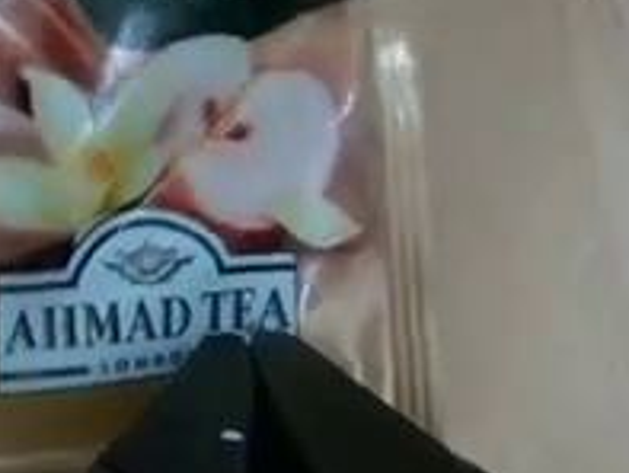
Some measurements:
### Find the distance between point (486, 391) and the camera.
5 inches

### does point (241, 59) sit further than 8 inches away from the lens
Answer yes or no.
no

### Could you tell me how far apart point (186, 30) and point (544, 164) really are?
2 inches

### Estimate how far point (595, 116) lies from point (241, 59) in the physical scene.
2 inches

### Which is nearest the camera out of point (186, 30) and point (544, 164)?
point (186, 30)

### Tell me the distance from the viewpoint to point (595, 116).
5 inches

